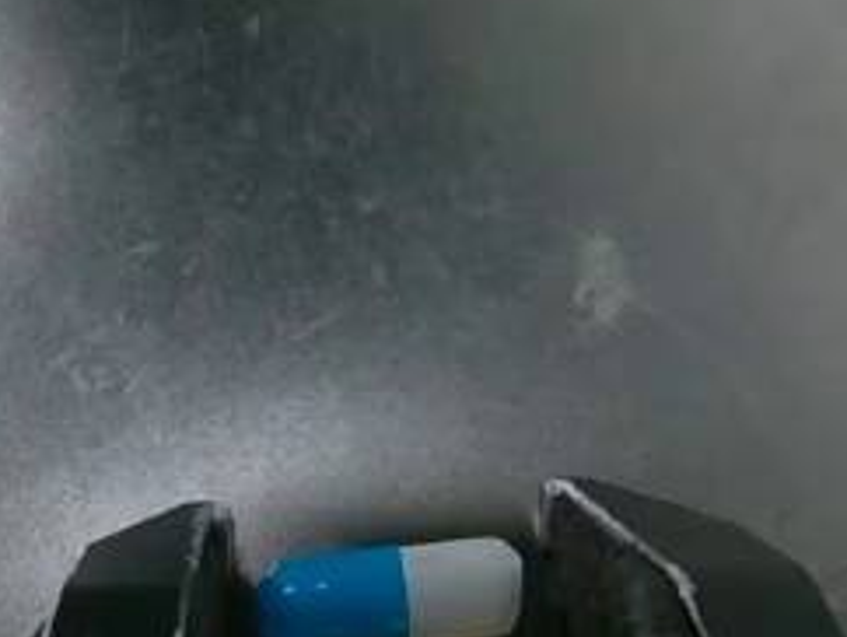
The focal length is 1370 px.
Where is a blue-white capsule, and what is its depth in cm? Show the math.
Location: (365, 603)
Opposite edges: (259, 613), (520, 585)
Span in the image = √((520 − 259)² + (613 − 585)²) = 262 px
True span ≈ 2.0 cm
Distance from the camera = focal length × true span ÷ span in the image = 1370 × 2.0 ÷ 262 = 10.5 cm
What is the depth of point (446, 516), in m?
0.105
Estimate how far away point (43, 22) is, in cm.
11.8
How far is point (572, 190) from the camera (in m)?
0.112
